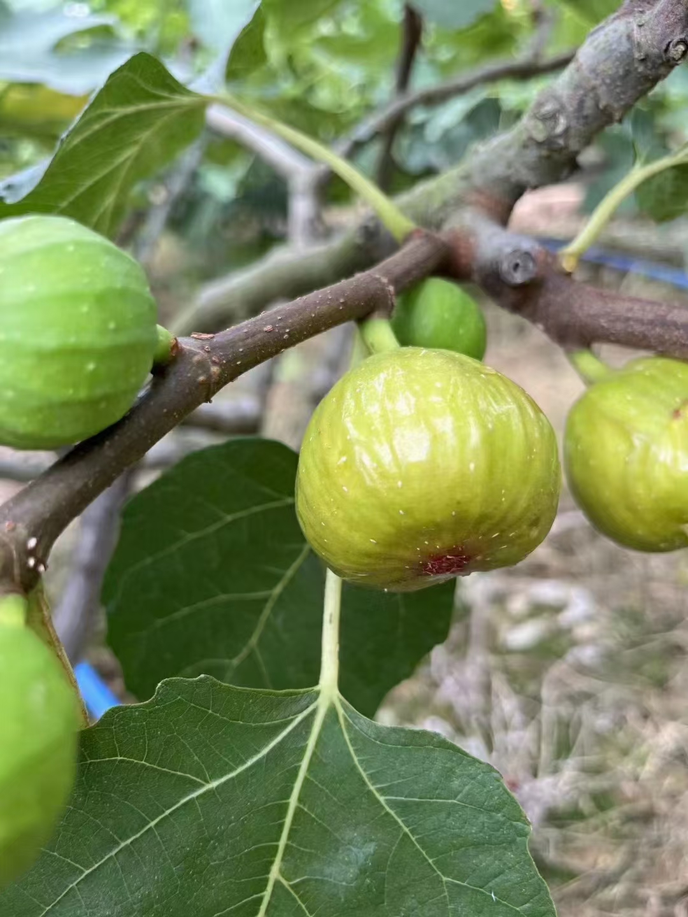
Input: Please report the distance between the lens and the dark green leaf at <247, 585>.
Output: About 291 mm.
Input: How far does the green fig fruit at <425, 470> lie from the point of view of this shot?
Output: About 201 mm.
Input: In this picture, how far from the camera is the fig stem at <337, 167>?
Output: About 277 mm.
